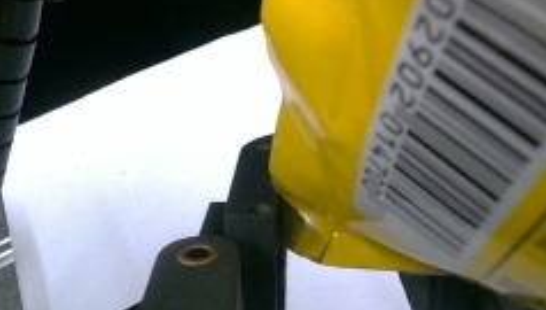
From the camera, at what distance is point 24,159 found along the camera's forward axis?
328 millimetres

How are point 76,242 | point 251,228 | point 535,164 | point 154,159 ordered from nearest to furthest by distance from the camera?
point 535,164 → point 251,228 → point 76,242 → point 154,159

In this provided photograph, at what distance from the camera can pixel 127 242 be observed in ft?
0.872

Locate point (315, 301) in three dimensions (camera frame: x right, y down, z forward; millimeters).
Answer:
(19, 66, 223)

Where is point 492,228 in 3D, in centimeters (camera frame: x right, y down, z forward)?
(2.6, 0.9, 5.9)

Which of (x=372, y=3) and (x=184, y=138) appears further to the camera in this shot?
(x=184, y=138)

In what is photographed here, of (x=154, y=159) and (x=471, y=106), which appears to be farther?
(x=154, y=159)

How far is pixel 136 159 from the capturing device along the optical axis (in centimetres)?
30.9

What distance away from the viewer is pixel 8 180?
0.317 m

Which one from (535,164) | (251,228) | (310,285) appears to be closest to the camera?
(535,164)

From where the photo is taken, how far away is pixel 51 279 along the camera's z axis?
0.259 metres

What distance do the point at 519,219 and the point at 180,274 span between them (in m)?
0.044

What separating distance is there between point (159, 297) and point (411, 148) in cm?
3.8

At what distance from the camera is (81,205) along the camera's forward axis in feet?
0.952

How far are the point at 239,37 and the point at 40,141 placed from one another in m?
0.158

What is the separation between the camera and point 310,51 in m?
0.068

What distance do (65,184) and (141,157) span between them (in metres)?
0.047

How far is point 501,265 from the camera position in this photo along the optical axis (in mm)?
61

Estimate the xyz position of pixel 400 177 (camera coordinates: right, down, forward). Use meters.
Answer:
(0.017, 0.003, 0.066)

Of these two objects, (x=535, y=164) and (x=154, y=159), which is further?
(x=154, y=159)

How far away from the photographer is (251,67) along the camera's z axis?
353mm
